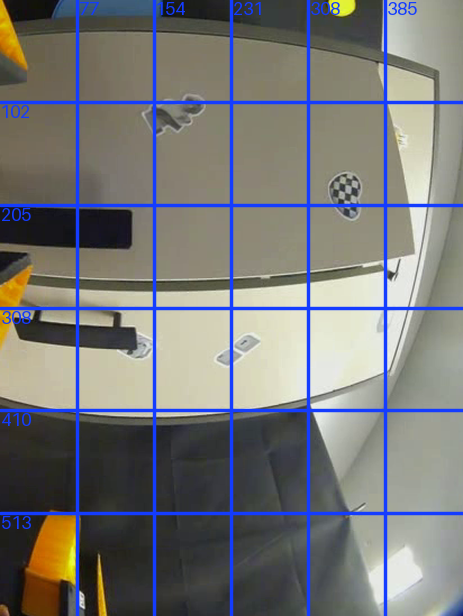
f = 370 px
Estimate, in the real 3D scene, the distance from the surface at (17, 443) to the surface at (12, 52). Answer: 138.4 centimetres.
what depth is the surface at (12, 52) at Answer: 8.7 centimetres.
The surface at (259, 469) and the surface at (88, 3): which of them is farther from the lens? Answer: The surface at (259, 469).
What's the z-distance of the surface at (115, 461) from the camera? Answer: 116.0 centimetres.
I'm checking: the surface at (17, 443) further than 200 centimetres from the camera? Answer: No.
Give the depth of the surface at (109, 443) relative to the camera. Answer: 118.8 centimetres.
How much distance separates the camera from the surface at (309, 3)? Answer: 63.6 centimetres.
